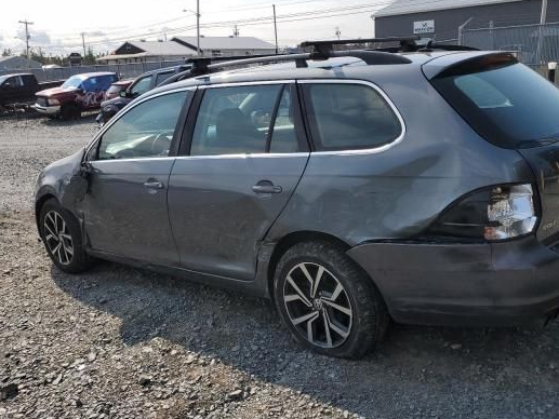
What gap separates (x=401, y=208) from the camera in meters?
2.87

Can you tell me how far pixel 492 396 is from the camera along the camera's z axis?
9.55ft

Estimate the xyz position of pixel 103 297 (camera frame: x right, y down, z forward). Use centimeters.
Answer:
(-140, 70, 466)

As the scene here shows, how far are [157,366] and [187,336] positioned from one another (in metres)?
0.38

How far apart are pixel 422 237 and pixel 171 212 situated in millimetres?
1867

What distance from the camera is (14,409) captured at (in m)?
3.24

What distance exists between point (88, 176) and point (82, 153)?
0.85 feet

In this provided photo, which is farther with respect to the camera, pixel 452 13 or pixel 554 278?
pixel 452 13

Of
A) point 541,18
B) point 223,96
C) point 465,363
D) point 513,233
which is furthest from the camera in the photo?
point 541,18

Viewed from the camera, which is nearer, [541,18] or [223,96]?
[223,96]

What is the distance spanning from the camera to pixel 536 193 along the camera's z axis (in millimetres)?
2689

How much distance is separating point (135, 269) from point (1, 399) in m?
1.94

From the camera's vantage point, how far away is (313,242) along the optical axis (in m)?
3.29

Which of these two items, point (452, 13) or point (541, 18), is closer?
point (541, 18)

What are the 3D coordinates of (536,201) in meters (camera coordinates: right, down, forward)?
(1.22, -0.04, 2.69)

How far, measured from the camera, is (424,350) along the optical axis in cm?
339

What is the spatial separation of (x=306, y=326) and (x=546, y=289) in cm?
139

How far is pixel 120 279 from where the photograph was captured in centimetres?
501

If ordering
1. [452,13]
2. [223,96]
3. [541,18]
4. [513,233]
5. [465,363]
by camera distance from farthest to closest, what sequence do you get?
[452,13] → [541,18] → [223,96] → [465,363] → [513,233]

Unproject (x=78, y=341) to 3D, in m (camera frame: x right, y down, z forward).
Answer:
(-1.36, 0.90, 3.97)

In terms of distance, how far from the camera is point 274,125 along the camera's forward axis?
3.50 meters

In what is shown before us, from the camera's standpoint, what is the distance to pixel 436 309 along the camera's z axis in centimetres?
291

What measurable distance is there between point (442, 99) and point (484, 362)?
149cm
